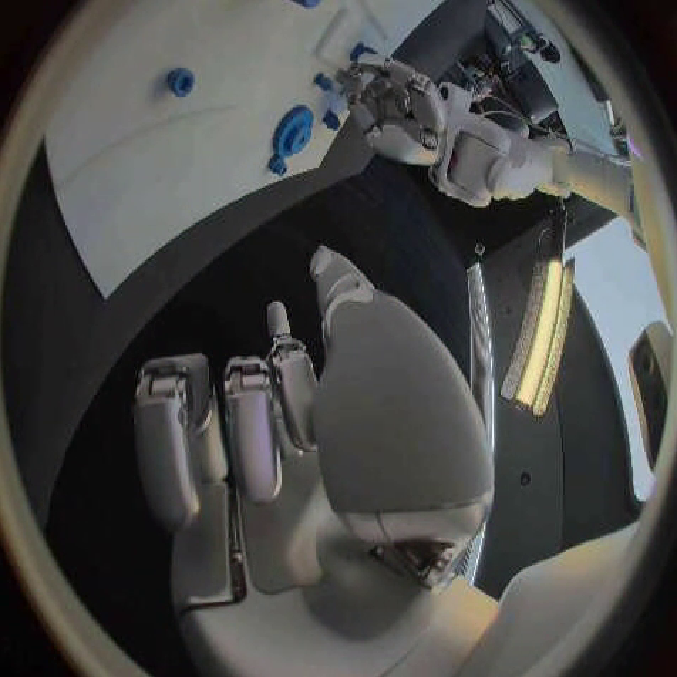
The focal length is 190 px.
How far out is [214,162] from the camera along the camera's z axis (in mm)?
131

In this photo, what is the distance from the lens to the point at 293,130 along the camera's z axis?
17.3 centimetres

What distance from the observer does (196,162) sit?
0.114 m

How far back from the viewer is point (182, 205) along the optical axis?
133 mm

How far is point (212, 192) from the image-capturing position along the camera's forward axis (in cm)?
16.0

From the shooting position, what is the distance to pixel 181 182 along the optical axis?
0.370 ft
